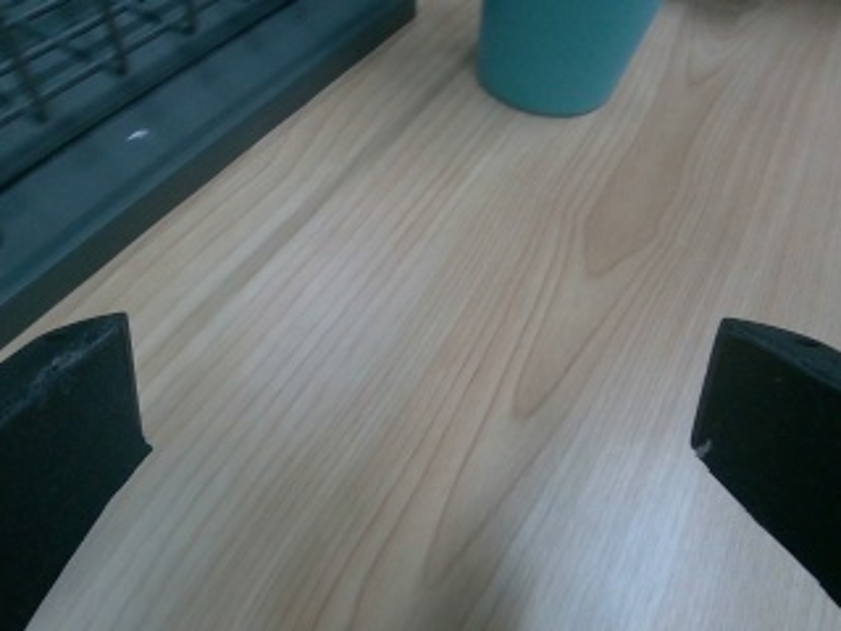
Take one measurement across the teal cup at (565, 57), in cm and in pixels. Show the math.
Physical size ≈ 5.6 cm
Edges: (479, 57), (629, 57)
Size in pixels = 629 - 479 = 150 px
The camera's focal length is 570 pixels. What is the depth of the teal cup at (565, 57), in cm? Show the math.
Depth = focal length × physical size / size in pixels = 570 × 5.6 / 150 = 21.3 cm
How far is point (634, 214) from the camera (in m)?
0.201
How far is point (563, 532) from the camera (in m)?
0.138
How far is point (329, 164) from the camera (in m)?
0.211
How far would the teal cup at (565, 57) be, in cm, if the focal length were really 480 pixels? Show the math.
Depth = focal length × physical size / size in pixels = 480 × 5.6 / 150 = 17.9 cm
